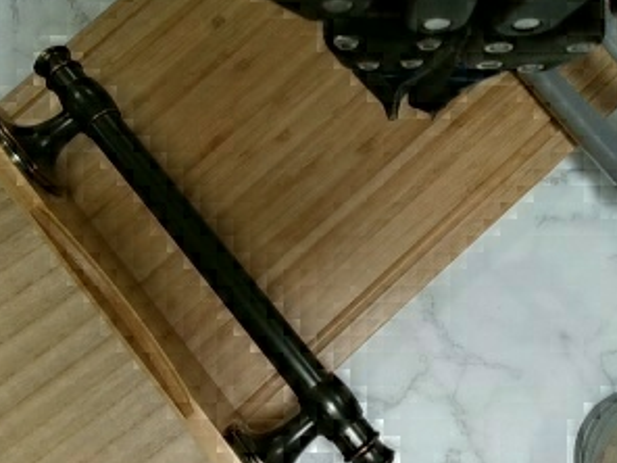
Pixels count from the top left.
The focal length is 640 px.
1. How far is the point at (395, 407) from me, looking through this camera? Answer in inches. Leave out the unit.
16.9
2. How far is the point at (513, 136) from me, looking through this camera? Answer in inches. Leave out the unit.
17.4
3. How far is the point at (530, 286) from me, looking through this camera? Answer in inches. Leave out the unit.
17.4
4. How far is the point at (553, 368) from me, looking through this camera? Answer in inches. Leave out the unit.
17.0
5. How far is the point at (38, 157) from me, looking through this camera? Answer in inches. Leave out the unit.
14.5
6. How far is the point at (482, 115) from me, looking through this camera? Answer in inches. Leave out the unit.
17.5
